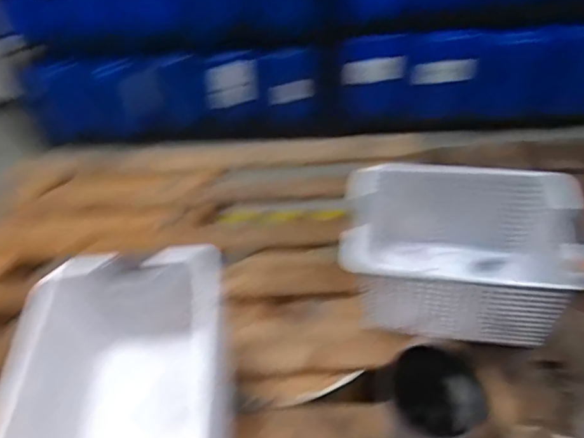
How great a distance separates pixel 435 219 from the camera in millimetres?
1040

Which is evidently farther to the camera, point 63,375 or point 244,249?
point 244,249

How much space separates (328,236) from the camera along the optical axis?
3.614 feet

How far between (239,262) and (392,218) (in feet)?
1.167

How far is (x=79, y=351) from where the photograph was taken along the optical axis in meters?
0.731

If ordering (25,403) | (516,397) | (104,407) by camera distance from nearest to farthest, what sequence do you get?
(25,403), (104,407), (516,397)

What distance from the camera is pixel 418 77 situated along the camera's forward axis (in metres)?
2.183

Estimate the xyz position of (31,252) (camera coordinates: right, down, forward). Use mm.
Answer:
(-636, 82, 1191)

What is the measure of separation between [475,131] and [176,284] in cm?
216.7

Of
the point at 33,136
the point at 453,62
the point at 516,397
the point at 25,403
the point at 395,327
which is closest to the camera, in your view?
the point at 25,403

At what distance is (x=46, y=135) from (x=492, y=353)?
242.2cm

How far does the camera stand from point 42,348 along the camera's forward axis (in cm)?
69.5

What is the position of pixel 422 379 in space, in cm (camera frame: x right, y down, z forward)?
(18.4, 22.7, 71.2)

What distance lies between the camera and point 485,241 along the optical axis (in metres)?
1.041

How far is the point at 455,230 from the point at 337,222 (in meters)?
0.244

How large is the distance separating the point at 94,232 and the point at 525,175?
0.969m

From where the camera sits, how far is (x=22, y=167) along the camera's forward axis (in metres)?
1.972

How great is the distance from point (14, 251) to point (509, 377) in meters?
1.112

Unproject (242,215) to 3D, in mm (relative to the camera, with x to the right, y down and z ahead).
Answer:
(-118, -7, 1172)

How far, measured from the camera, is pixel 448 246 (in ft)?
3.503

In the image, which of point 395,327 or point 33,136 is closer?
point 395,327

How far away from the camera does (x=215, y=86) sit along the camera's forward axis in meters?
2.343
